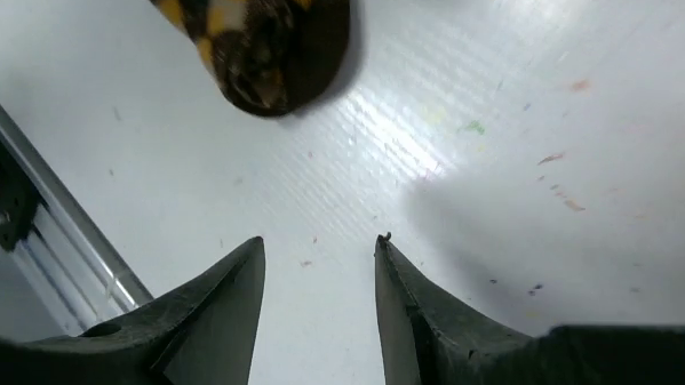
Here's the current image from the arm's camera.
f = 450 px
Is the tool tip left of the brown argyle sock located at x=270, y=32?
No
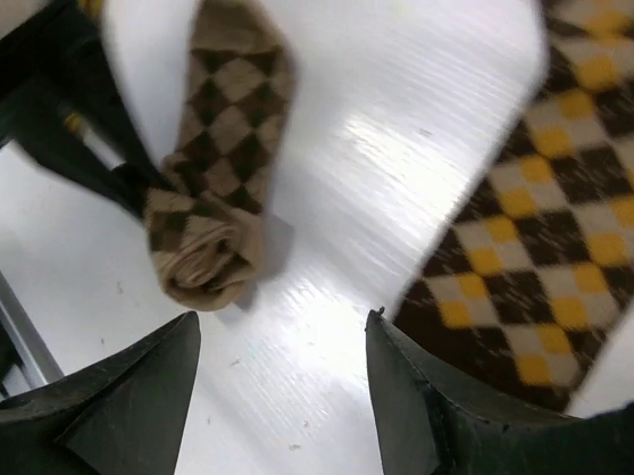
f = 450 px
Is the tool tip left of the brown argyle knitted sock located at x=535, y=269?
Yes
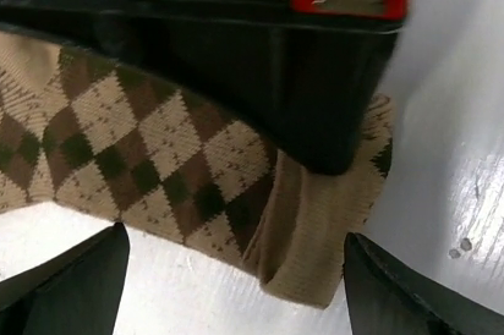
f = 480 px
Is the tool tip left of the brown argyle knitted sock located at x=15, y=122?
No
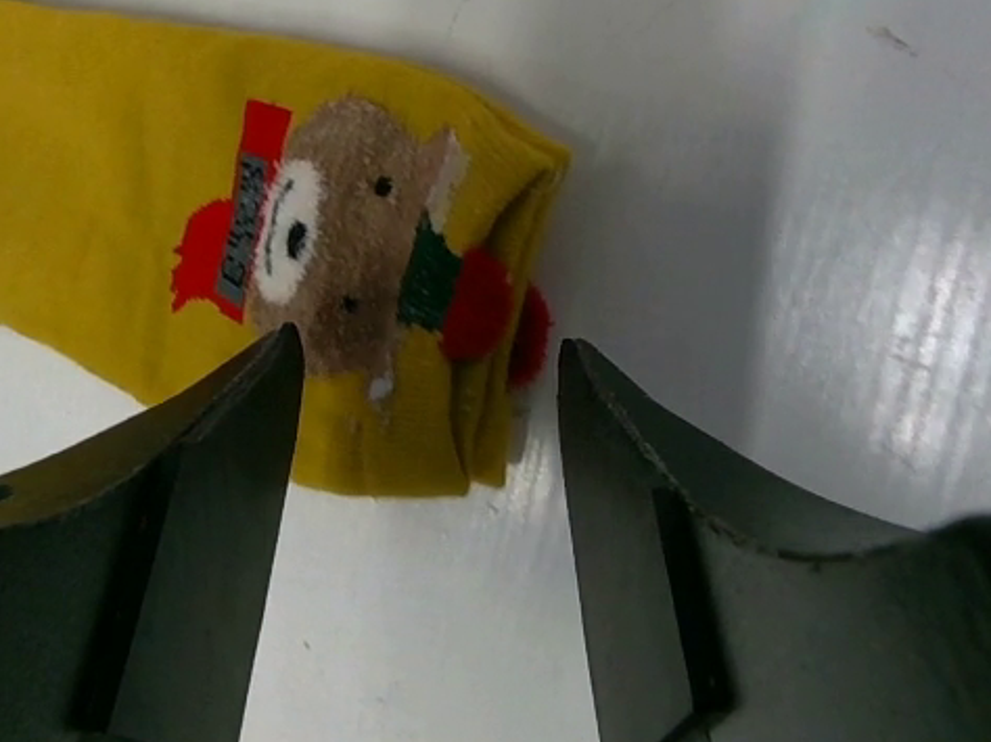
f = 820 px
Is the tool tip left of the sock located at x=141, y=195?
No
